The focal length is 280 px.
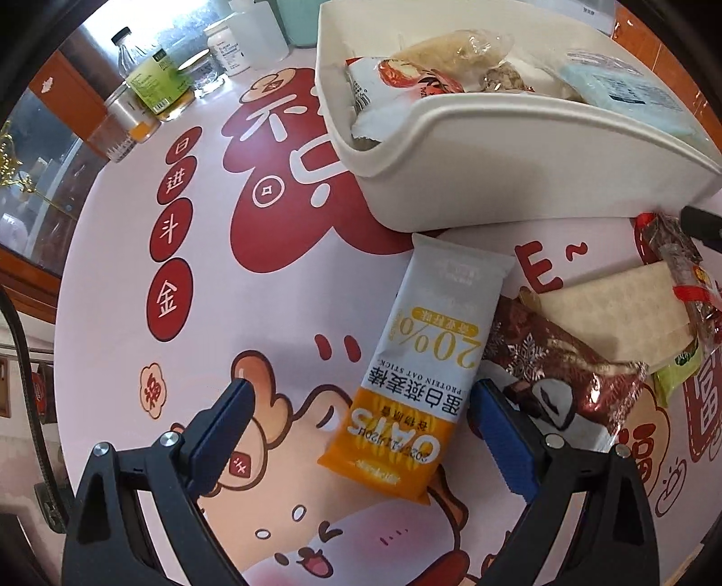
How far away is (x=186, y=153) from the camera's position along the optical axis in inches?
8.49

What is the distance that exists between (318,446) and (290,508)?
0.041 metres

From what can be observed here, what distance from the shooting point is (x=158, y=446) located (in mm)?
59

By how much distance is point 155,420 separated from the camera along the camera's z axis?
13.9cm

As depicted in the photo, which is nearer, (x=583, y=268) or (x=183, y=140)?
(x=583, y=268)

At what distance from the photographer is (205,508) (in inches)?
4.59

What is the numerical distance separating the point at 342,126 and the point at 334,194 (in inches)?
2.60

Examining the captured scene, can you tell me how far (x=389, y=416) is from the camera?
10.0cm

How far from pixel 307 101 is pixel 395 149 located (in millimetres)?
192

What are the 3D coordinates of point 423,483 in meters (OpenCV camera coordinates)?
(0.025, 0.068, 0.089)

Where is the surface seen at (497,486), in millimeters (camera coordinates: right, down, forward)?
(65, 84, 98)

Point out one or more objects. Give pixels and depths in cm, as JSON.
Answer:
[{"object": "white rectangular plastic bin", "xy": [497, 180], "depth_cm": 9.2}, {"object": "pink printed tablecloth", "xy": [136, 289], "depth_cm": 17.4}]

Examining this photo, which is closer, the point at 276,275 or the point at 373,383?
the point at 373,383

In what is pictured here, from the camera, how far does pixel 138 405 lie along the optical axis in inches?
5.69

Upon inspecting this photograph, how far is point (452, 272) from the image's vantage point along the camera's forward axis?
0.112 m

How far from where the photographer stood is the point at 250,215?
165 mm

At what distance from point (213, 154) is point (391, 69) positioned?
0.557 ft

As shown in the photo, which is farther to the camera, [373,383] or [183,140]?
[183,140]
